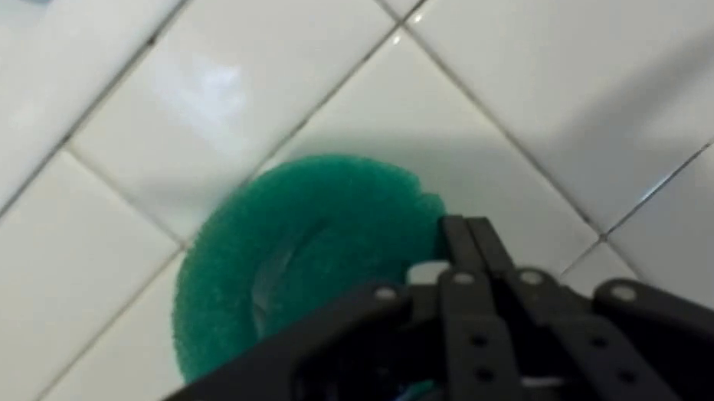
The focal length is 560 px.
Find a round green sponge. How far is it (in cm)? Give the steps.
Position in the image: (324, 228)
Endpoints: (174, 301), (420, 187)
Size in the image = sqrt((420 - 174)**2 + (301 - 187)**2) = 271 px
Physical size ~ 7.9 cm
Depth = focal length * physical size / size in the image = 560 * 7.9 / 271 = 16.3 cm
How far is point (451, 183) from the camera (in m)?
0.205
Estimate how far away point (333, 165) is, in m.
0.165
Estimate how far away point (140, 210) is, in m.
0.204
